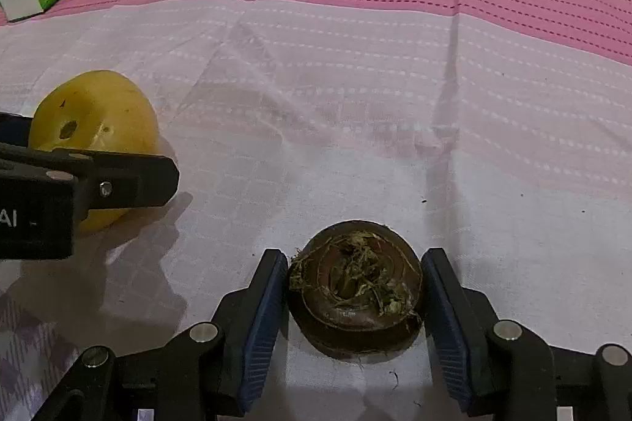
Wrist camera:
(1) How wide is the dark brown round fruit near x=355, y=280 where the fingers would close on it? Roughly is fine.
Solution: roughly 4 centimetres
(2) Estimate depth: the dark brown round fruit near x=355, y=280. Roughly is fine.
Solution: roughly 10 centimetres
